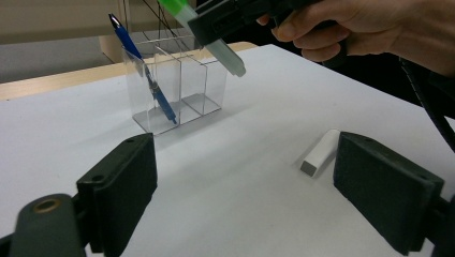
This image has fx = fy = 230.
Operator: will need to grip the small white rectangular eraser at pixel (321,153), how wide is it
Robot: roughly 20 mm
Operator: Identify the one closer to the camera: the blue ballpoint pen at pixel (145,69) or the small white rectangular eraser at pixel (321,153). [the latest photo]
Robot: the blue ballpoint pen
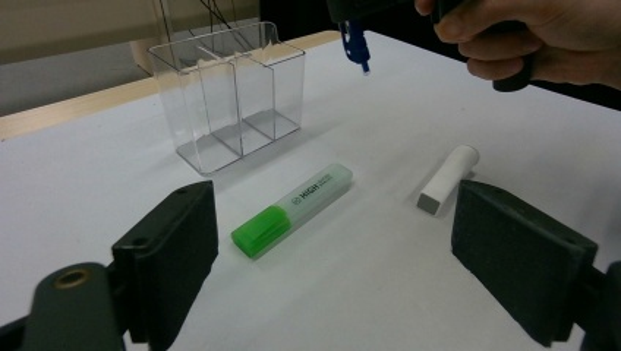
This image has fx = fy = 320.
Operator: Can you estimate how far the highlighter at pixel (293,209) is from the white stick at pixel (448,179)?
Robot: roughly 138 mm
